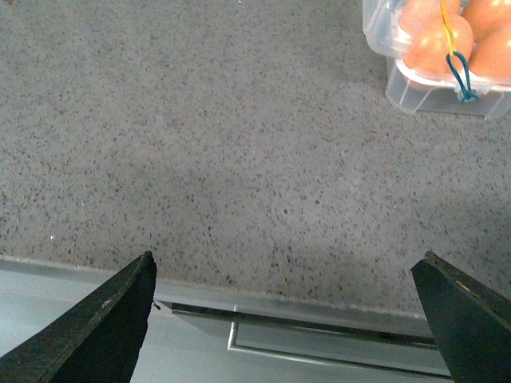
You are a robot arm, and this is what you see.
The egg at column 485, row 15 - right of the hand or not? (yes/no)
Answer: Yes
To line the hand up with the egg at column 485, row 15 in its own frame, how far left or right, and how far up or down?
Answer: It's 16.1 centimeters right and 6.8 centimeters up in the gripper's frame.
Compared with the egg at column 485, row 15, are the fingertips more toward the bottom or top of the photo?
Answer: The fingertips are closer to the bottom edge than the egg at column 485, row 15.
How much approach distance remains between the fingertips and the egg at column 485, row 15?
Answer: That'd be 19.1 centimeters.
